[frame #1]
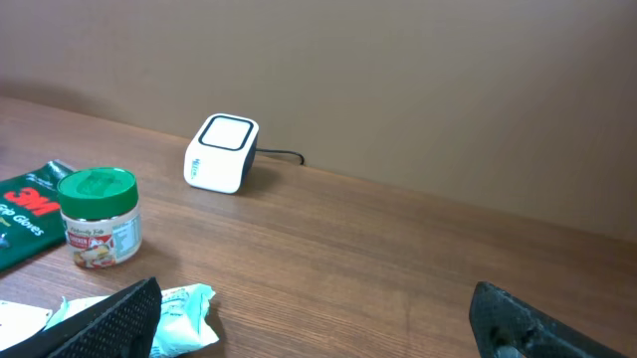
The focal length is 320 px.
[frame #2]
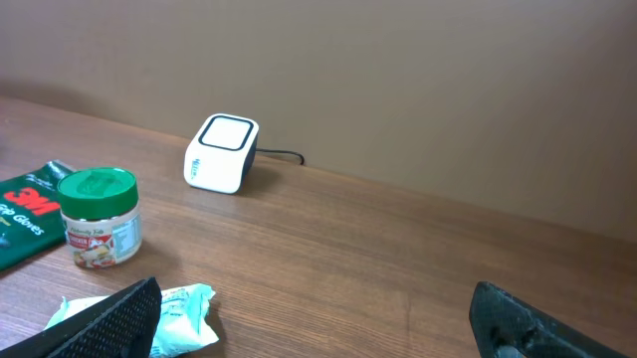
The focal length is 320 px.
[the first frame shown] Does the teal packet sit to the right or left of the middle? left
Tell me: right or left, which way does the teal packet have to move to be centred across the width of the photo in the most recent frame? right
